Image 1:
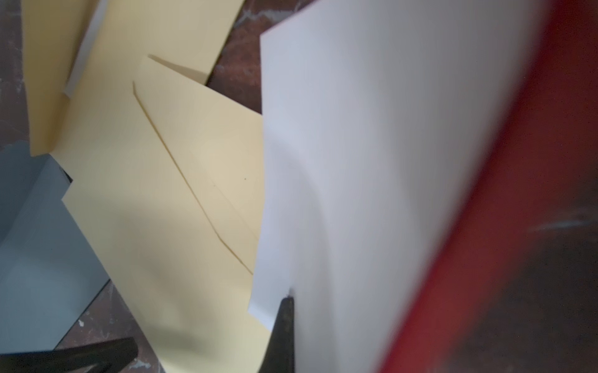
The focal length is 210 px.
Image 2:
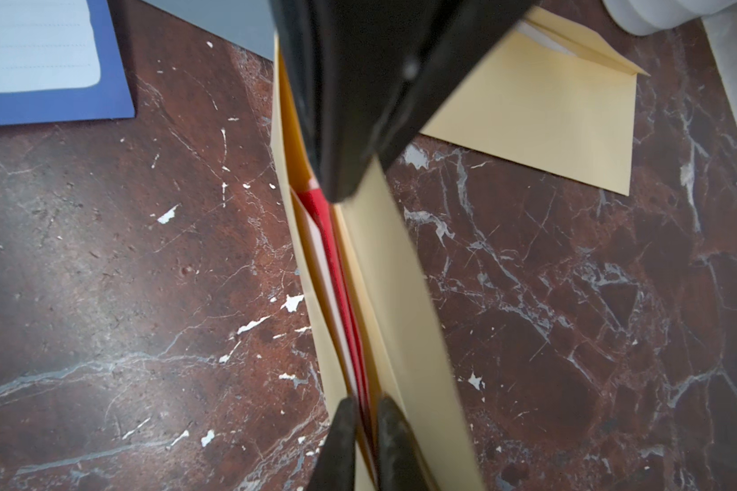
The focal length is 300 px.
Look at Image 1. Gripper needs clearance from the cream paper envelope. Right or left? Right
